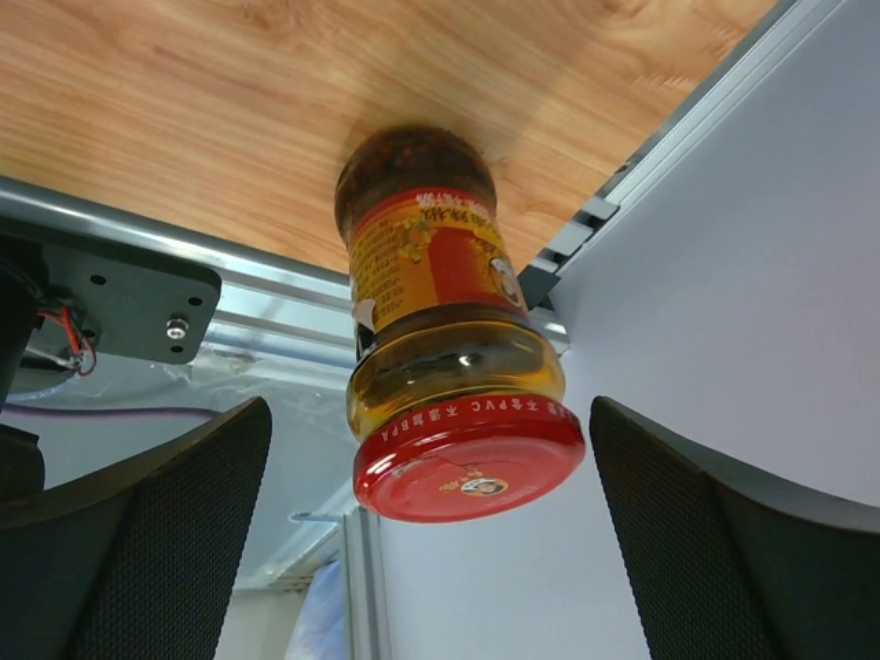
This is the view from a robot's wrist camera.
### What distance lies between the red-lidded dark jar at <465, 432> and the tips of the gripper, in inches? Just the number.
0.9

